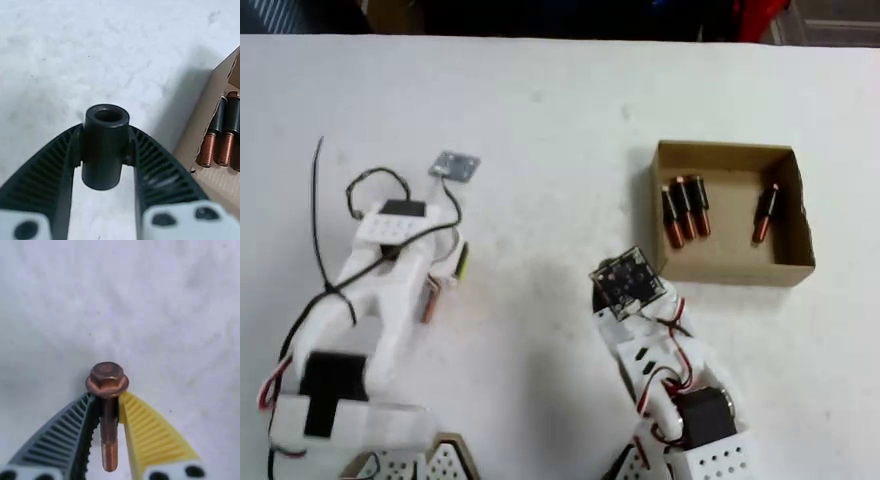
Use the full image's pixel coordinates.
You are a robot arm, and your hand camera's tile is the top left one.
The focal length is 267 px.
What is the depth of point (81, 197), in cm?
18.8
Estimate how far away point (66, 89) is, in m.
0.23
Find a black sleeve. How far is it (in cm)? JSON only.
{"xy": [105, 151], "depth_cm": 12.3}
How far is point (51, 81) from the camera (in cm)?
22.5
